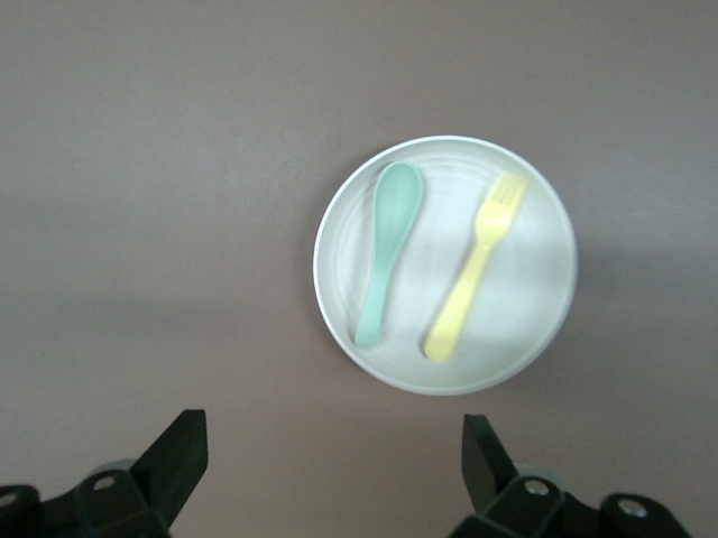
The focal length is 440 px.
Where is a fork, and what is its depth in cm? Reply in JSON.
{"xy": [495, 218], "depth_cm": 34.3}
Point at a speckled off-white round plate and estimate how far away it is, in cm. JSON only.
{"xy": [524, 294], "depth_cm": 35.5}
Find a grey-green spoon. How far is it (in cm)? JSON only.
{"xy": [399, 184], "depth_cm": 33.5}
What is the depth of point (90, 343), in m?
0.367
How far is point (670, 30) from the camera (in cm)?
32.9
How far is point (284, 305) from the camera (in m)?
0.361
